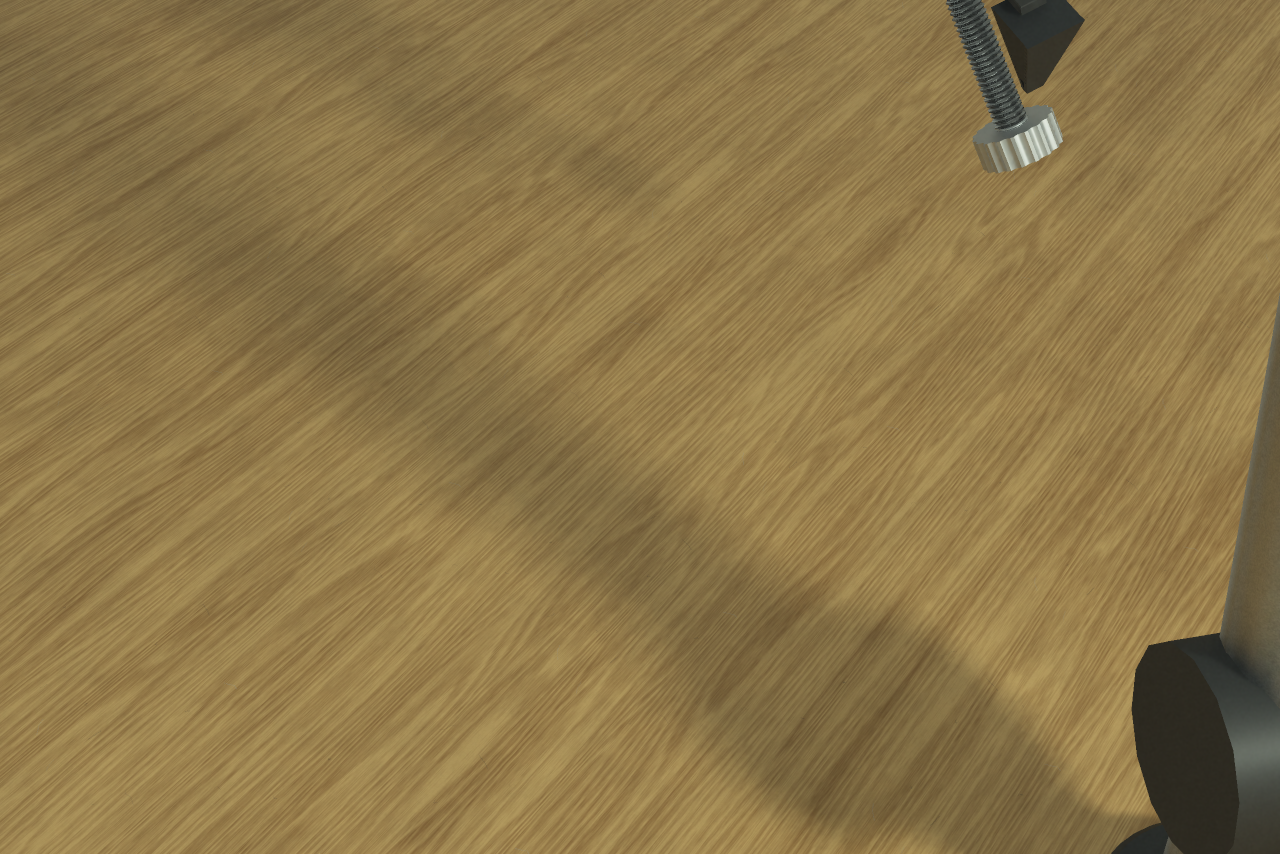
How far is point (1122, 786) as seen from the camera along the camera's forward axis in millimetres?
978

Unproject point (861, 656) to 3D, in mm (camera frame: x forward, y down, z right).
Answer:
(1048, 130, 125)

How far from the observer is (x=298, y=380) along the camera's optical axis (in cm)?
123.7

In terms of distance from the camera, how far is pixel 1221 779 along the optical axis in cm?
74.7

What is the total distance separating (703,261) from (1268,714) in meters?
0.679

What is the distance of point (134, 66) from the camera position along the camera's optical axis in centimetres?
155.8

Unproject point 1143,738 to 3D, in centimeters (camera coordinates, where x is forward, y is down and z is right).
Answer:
(81.6, 13.7, 22.2)

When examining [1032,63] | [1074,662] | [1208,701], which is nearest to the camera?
[1208,701]

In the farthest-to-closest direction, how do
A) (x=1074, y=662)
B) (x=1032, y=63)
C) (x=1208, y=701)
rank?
(x=1074, y=662) → (x=1032, y=63) → (x=1208, y=701)

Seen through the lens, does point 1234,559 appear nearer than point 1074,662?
Yes

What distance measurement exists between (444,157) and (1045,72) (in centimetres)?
60.4

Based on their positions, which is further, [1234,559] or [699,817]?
[699,817]

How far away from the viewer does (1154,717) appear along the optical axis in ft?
2.631

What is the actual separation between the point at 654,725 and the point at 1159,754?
0.984ft

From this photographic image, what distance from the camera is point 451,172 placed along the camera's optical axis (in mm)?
1434

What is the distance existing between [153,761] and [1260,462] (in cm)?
59.2

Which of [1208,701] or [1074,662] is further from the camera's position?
[1074,662]

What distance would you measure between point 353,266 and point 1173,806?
749mm

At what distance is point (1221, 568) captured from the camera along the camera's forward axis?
3.620 feet

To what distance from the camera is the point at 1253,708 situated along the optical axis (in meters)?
0.741

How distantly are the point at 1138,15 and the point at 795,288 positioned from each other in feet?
1.729

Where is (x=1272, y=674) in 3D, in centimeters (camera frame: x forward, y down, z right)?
(73.8, 9.8, 25.2)

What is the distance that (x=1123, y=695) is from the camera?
1.026m
